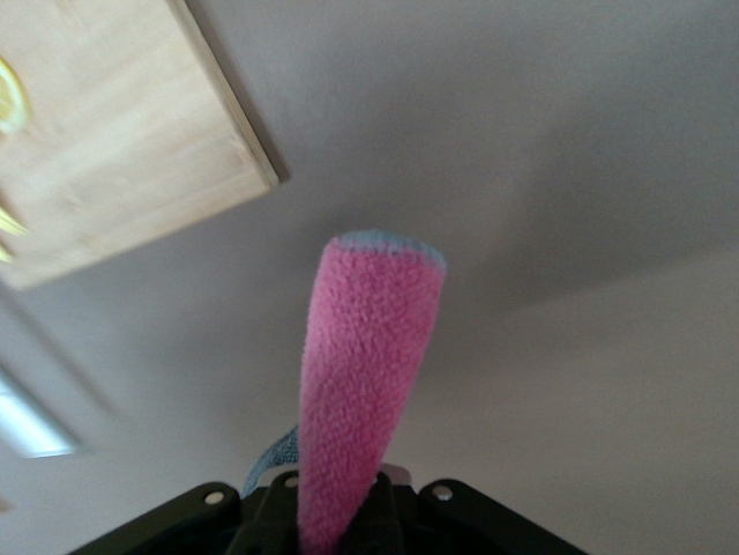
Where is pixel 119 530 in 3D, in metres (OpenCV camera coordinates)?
(-0.056, 0.056, 0.098)

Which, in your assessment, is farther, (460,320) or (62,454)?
(62,454)

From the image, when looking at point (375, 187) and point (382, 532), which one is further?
point (375, 187)

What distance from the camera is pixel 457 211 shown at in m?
0.283

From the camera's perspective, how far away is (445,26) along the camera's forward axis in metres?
0.231

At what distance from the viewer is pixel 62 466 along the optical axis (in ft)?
2.216

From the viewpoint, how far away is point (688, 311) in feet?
0.905

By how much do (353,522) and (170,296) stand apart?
35.7 centimetres

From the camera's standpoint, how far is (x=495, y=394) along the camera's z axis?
1.169 ft

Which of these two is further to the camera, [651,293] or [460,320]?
[460,320]

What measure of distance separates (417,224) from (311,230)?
7.8 cm

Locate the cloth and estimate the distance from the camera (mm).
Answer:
[367, 360], 122 mm

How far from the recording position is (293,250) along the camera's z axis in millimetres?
335

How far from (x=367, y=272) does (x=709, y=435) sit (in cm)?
33.6

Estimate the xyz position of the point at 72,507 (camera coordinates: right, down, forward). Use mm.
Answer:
(-514, 390, 759)

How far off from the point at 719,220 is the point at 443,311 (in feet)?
0.564

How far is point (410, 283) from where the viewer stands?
126 millimetres

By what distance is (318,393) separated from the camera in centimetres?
12.7
